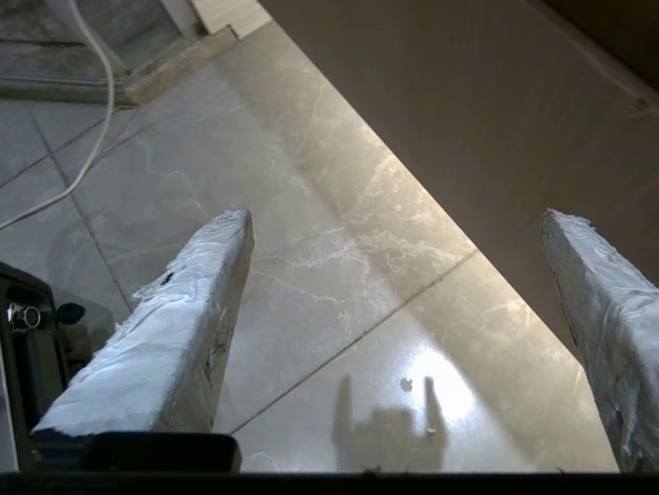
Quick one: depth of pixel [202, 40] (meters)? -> 0.788
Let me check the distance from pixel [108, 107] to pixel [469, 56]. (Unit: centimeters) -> 75.1
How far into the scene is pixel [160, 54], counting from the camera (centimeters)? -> 79.3
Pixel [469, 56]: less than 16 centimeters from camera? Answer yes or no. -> no
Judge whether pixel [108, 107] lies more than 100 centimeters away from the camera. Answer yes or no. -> no
